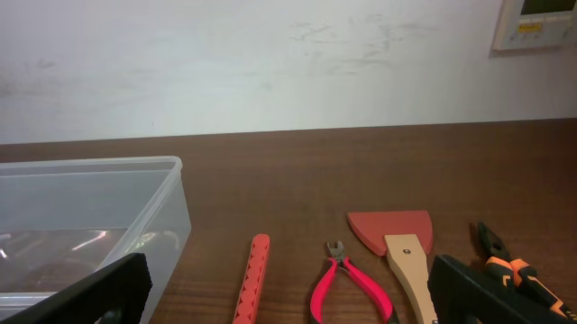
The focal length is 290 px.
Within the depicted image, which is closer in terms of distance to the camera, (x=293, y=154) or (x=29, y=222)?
(x=29, y=222)

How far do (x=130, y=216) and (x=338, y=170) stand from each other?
1.007 ft

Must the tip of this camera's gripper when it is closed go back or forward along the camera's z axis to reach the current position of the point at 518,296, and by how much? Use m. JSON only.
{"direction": "back", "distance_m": 0.029}

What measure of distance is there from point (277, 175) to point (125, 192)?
0.22m

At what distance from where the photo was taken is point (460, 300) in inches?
3.10

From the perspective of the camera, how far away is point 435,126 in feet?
1.94

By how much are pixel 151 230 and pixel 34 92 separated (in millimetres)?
613

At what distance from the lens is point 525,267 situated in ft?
0.86

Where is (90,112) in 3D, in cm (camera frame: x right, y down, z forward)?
(-43.9, -10.8, 65.2)

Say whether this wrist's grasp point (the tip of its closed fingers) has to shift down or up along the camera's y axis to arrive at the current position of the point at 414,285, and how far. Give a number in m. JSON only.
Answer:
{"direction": "down", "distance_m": 0.076}

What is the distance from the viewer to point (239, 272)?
30.8 cm

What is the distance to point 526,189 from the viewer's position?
0.39 meters

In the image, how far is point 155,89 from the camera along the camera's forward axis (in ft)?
2.02

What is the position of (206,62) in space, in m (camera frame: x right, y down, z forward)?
(-0.157, -0.196, 0.579)

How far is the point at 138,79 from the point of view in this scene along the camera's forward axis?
1.997 ft

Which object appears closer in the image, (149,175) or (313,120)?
(149,175)

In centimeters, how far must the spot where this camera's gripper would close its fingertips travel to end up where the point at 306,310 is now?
19.7

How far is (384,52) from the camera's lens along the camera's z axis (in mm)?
538

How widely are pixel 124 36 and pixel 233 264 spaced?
50.8 centimetres

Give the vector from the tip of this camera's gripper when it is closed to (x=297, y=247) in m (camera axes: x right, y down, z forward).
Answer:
(0.014, 0.064, 0.236)

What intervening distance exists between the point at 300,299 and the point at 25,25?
28.67 inches

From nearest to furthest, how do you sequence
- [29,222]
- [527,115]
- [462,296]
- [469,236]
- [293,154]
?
[462,296] < [469,236] < [29,222] < [293,154] < [527,115]

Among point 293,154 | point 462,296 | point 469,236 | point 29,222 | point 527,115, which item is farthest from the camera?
point 527,115

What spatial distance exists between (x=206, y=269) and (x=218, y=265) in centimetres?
1.3

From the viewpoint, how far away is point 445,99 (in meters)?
0.57

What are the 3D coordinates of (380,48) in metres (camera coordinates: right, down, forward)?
(0.173, -0.207, 0.535)

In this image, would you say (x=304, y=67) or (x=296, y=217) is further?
(x=304, y=67)
